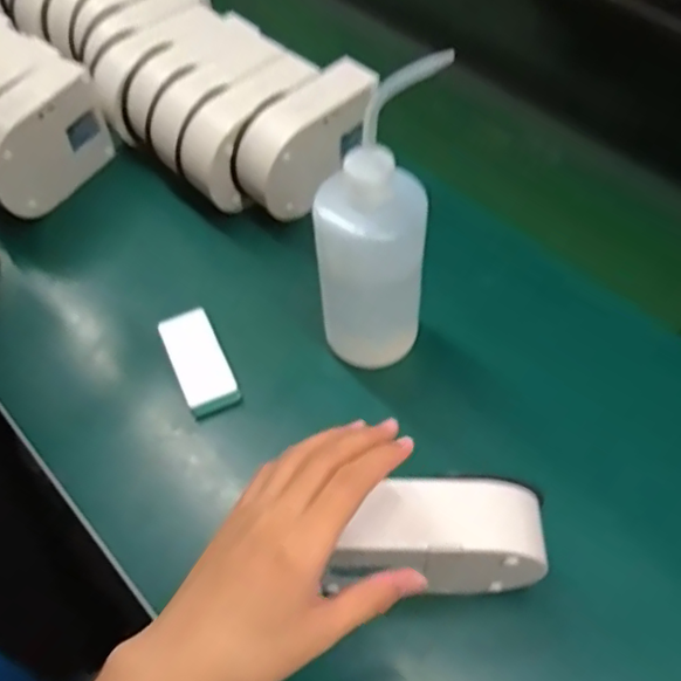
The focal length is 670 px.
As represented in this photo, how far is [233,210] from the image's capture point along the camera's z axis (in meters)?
0.640

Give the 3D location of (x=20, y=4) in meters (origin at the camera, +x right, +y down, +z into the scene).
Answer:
(-0.335, -0.344, 0.753)

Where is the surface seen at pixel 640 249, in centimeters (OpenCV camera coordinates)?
(30.8, -8.7, 71.6)

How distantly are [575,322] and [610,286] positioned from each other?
1.95 inches

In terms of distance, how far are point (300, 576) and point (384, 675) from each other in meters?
0.173

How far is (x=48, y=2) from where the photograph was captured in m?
0.748

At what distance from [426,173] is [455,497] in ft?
1.418

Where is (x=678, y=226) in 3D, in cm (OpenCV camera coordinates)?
(34.1, -10.9, 71.0)

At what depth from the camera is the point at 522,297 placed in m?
0.741

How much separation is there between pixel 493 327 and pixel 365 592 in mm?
484

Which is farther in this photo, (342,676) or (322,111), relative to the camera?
(322,111)

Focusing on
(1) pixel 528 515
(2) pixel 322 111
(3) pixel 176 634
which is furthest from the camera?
(2) pixel 322 111

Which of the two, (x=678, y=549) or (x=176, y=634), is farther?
(x=678, y=549)

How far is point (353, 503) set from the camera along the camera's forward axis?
0.999 ft

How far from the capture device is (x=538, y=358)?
73.6 centimetres

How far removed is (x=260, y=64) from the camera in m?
0.634

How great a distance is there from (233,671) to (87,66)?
592 mm

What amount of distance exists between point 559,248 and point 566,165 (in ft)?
0.278

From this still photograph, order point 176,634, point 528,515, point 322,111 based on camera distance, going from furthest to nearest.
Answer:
1. point 322,111
2. point 528,515
3. point 176,634

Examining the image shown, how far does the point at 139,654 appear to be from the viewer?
0.291 meters

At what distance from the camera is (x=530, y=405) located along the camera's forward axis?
733 millimetres

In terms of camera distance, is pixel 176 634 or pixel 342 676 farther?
pixel 342 676

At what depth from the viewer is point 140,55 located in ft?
2.172
